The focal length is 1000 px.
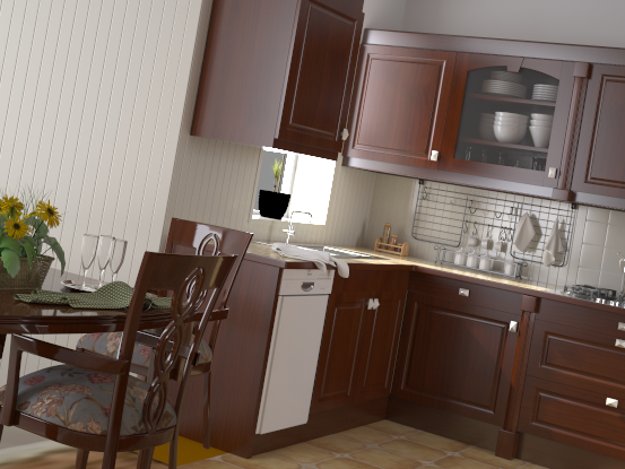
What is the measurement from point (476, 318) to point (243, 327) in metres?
1.36

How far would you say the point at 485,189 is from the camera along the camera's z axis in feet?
17.4

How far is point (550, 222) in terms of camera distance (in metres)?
5.37

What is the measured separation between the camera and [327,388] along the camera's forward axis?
4585 millimetres

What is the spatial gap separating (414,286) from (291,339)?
1.11 metres

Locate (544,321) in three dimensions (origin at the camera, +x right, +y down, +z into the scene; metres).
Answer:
(1.10, 0.41, 4.78)

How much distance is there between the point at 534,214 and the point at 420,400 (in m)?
1.19

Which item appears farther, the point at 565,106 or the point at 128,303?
the point at 565,106

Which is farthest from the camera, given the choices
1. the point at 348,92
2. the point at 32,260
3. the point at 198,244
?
the point at 348,92

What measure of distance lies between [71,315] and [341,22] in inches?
96.7

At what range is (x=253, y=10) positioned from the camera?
421cm

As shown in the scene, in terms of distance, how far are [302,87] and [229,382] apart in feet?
4.14

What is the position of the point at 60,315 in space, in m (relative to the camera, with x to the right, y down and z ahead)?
(-0.57, 0.18, 2.30)

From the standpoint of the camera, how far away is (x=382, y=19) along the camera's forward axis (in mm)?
5654

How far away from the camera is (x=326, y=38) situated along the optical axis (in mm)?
4307

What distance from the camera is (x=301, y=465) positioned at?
4.15 metres

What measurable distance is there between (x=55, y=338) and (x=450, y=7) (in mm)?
2929

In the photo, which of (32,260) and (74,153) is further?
(74,153)

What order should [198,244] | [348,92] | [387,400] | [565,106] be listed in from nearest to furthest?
[198,244] < [348,92] < [565,106] < [387,400]

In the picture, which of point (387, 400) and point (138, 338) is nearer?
point (138, 338)

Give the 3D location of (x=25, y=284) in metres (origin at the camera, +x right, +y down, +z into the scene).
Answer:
(-0.73, 0.12, 2.58)

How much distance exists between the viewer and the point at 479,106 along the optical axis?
16.8 feet

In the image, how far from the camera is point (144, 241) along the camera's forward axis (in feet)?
14.1
